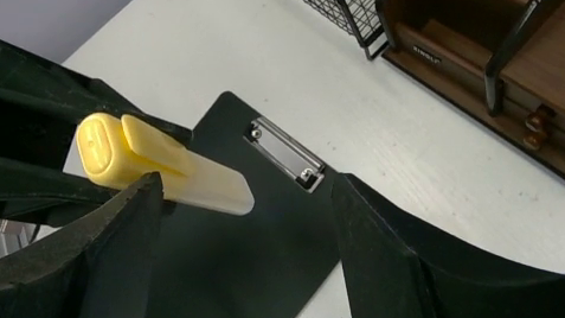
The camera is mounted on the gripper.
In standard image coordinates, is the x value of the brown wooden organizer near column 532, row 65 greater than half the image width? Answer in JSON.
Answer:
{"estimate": "yes"}
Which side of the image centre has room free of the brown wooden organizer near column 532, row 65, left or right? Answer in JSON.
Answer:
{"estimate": "left"}
